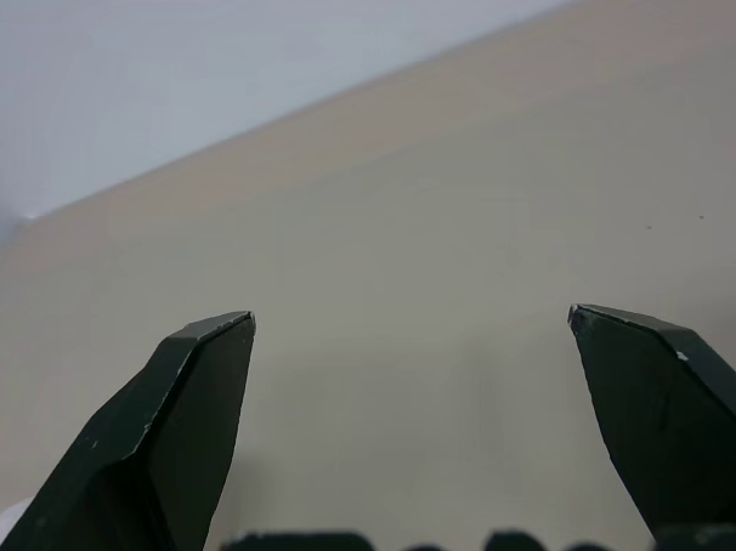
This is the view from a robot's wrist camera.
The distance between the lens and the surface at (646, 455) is 77 mm.
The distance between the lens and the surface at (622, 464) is 84 mm.
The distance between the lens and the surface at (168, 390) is 65 mm.
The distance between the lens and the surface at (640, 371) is 79 mm.
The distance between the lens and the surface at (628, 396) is 83 mm.
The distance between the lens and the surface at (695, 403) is 68 mm.
